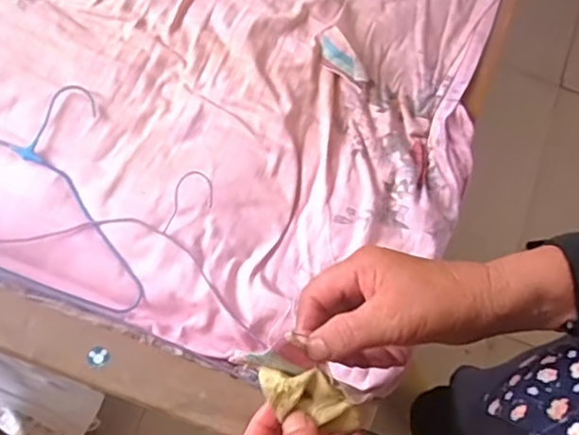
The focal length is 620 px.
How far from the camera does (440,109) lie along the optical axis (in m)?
0.885

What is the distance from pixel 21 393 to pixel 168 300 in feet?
1.013

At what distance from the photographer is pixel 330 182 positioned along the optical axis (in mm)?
826

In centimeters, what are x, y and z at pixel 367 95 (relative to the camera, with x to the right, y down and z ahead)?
(11.0, -17.0, 87.1)

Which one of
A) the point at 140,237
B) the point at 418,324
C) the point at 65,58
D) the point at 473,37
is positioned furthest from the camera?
the point at 473,37

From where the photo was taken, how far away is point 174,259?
2.500 ft

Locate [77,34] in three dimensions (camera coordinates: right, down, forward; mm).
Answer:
(-292, -253, 868)

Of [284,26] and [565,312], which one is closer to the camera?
[565,312]

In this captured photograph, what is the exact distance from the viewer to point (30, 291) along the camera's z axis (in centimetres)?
76.2

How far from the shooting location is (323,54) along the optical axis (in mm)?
879

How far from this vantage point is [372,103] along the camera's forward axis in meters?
0.870

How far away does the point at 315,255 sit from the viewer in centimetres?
79.0

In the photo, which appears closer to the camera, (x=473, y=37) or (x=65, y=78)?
(x=65, y=78)

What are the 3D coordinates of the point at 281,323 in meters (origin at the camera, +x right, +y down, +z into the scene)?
(-0.009, 0.129, 0.758)

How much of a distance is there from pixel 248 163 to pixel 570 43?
5.836 ft

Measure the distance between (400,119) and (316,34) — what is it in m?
0.169

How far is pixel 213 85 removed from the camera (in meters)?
0.848

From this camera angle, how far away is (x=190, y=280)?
755mm

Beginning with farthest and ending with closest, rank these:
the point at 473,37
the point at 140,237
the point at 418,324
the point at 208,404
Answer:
1. the point at 473,37
2. the point at 140,237
3. the point at 208,404
4. the point at 418,324

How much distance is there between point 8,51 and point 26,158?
15.9cm

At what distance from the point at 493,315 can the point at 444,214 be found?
47.5 cm

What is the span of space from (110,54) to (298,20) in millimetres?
263

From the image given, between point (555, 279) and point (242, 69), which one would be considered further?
point (242, 69)
